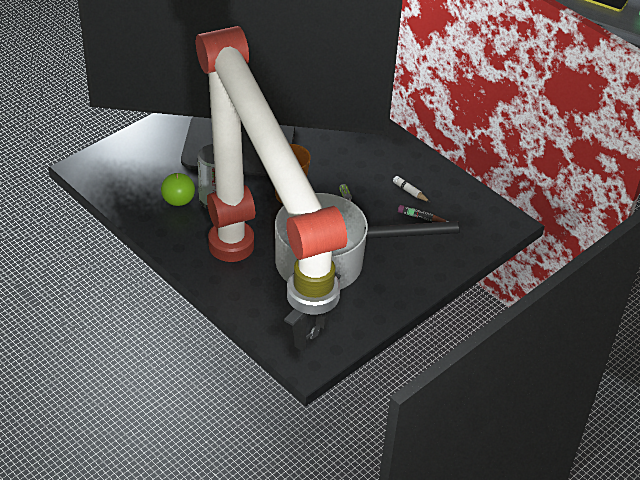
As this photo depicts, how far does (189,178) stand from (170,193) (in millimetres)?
50

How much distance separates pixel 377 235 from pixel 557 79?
668 millimetres

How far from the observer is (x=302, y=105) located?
7.974ft

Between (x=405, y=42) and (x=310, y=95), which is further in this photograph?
(x=405, y=42)

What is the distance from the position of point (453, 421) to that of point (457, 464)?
17.0 cm

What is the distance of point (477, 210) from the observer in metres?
2.425

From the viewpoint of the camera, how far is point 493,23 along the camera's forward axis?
271.0 cm

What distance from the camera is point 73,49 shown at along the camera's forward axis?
3.848 meters

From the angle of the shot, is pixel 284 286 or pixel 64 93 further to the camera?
pixel 64 93

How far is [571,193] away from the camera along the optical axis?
2.783 meters

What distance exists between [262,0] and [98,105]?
1.446 feet

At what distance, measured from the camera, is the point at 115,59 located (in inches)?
94.24

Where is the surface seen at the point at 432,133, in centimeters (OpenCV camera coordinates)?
(28.1, -26.6, 305.7)

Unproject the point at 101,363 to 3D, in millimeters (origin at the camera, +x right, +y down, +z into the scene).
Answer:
(-531, 300, 2977)

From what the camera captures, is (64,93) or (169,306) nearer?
(169,306)

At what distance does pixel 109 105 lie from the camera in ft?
8.133

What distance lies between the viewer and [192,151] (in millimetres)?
2496
